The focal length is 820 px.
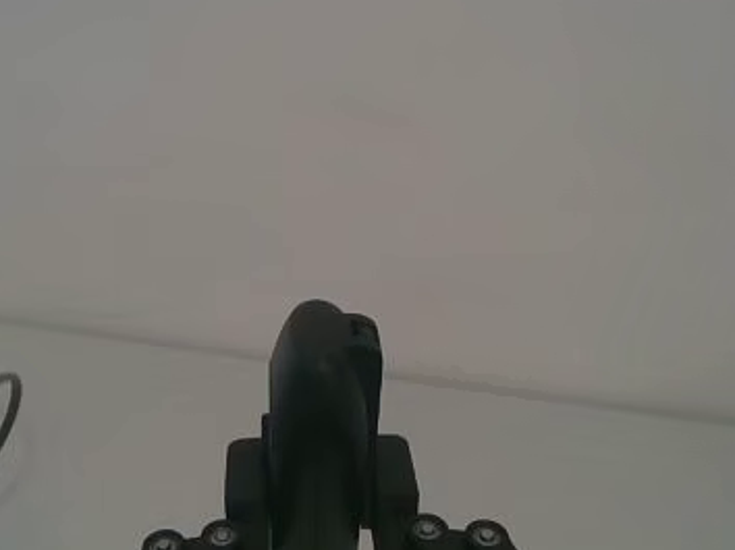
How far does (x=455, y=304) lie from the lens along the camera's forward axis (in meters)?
0.537

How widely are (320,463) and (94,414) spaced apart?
0.359 meters

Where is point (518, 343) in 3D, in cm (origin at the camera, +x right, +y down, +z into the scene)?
(9.6, 4.5, 54.0)

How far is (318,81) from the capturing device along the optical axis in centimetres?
49.5

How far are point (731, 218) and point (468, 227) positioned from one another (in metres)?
0.148

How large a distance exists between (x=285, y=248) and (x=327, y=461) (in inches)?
15.39

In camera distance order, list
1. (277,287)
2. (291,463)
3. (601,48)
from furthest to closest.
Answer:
(277,287) → (601,48) → (291,463)

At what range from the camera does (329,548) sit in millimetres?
159

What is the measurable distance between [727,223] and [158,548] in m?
0.427

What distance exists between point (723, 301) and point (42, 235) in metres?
0.453

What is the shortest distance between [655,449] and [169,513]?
282 mm

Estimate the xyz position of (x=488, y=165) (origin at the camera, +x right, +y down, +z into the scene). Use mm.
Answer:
(71, -65, 498)

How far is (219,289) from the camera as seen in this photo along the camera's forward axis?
56.4 centimetres

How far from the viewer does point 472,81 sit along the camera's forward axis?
480mm

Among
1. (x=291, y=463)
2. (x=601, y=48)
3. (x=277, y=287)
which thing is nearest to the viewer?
(x=291, y=463)

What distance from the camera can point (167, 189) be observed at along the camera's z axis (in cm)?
54.0

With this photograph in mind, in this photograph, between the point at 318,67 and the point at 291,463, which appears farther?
the point at 318,67

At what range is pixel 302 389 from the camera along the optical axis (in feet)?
0.516

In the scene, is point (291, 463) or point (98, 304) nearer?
point (291, 463)

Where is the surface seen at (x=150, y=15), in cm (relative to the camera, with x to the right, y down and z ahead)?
(-13.3, -15.9, 49.6)

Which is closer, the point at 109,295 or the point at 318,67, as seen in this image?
the point at 318,67

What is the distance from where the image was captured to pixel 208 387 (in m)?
0.515

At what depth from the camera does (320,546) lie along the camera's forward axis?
0.521 feet
